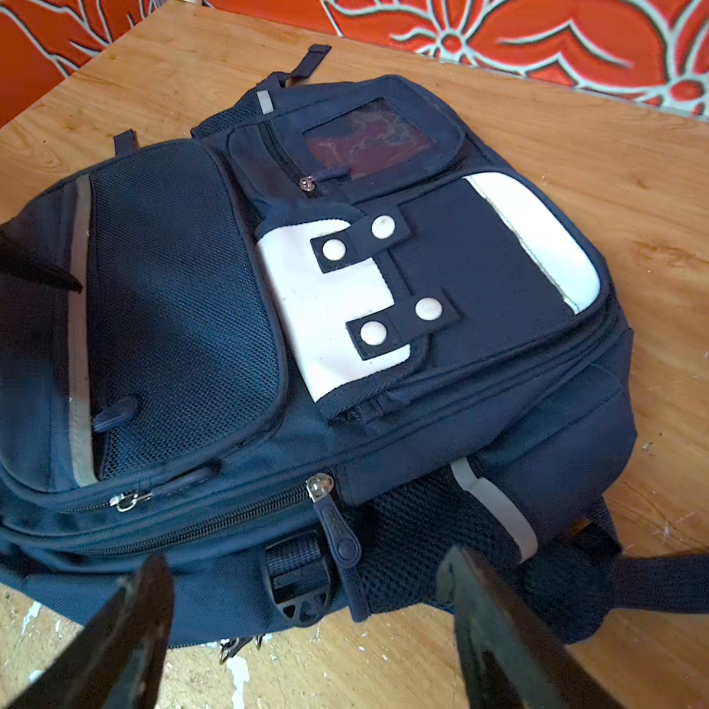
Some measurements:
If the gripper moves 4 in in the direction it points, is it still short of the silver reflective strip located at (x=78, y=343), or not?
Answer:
Yes
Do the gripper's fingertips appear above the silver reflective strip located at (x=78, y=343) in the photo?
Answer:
No.
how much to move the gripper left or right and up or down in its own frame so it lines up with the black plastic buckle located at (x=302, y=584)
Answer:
To line the gripper up with the black plastic buckle located at (x=302, y=584) in its own frame, it should move 0.1 in left and 3.2 in down.
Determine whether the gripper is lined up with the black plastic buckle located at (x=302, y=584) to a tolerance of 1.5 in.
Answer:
No
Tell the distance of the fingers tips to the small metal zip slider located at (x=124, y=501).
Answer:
The small metal zip slider located at (x=124, y=501) is 4.7 in away.
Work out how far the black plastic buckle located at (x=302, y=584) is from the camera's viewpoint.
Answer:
I'd say 6.9 in.
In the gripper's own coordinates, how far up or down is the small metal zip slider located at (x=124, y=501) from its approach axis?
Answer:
For the arm to point straight at the small metal zip slider located at (x=124, y=501), its up/down shift in the gripper's own frame is 2.1 in down.
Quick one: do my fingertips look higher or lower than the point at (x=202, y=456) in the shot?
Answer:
The fingertips are lower in the shot.
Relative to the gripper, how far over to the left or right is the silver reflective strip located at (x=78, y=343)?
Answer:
Approximately 5.0 in left.
